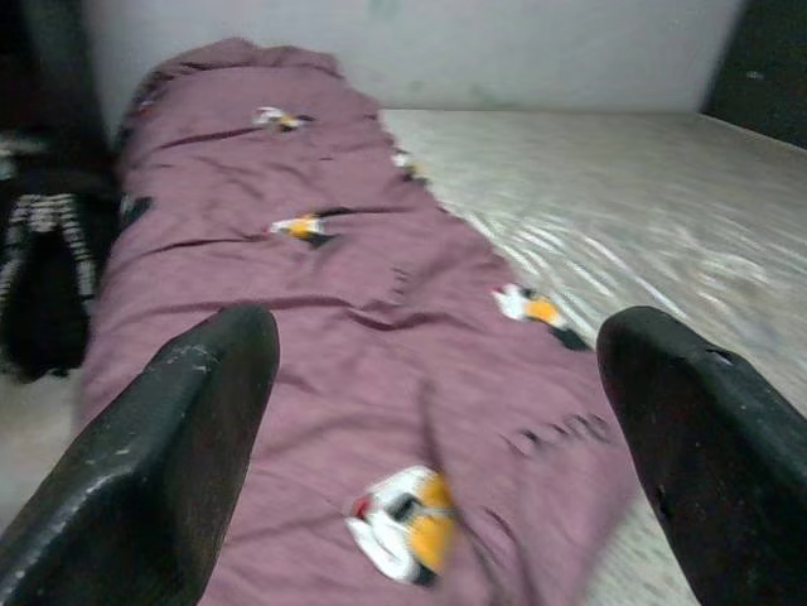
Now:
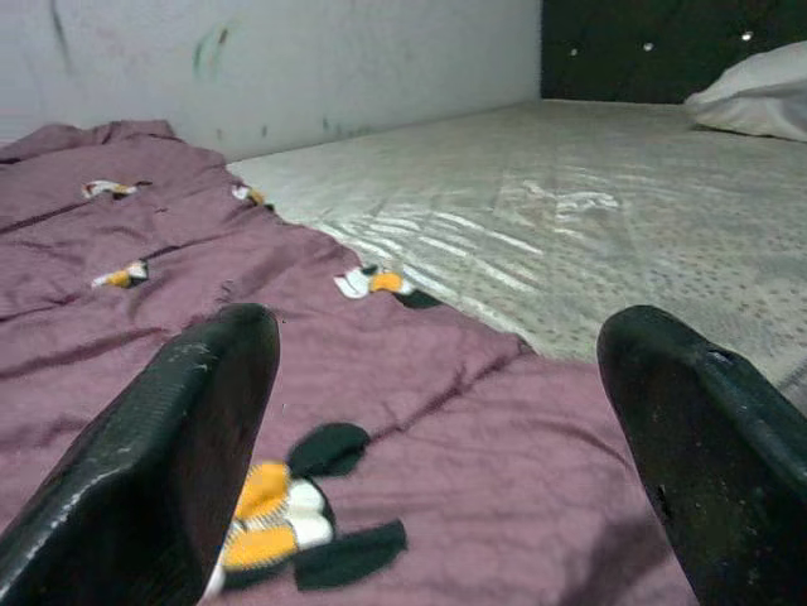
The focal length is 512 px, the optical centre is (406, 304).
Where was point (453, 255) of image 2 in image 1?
[596, 291]
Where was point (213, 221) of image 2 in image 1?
[376, 186]
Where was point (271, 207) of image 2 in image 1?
[426, 182]
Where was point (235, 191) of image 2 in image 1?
[394, 155]
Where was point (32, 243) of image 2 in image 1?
[214, 161]
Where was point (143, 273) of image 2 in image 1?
[321, 231]
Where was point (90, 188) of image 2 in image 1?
[259, 113]
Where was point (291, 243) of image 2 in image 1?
[456, 239]
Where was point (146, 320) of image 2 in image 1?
[331, 287]
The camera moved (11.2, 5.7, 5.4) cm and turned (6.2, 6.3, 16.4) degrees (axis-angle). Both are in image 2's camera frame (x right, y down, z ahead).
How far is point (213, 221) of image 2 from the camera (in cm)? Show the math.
Match in image 1: (376, 186)
Lens distortion: small
Corrected for the turn = (376, 186) rotated by (-6.2, -6.3, -16.4) degrees = (296, 262)
Parallax in x = 296 - 213 = 83 px
Pixels from centre = 296 - 406 = -110 px
Depth = (focal length · move right - pixels from centre · move ahead) / parallax = (512 · 11.2 - (-110) · 5.4) / 83 = (5734.4 - (-594)) / 83 = 6328.4 / 83 = 76.2 cm
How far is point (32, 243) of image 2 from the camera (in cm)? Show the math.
Match in image 1: (214, 161)
Lens distortion: small
Corrected for the turn = (214, 161) rotated by (-6.2, -6.3, -16.4) degrees = (125, 282)
Parallax in x = 125 - 32 = 93 px
Pixels from centre = 125 - 406 = -281 px
Depth = (focal length · move right - pixels from centre · move ahead) / parallax = (512 · 11.2 - (-281) · 5.4) / 93 = (5734.4 - (-1517.4)) / 93 = 7251.8 / 93 = 78.0 cm
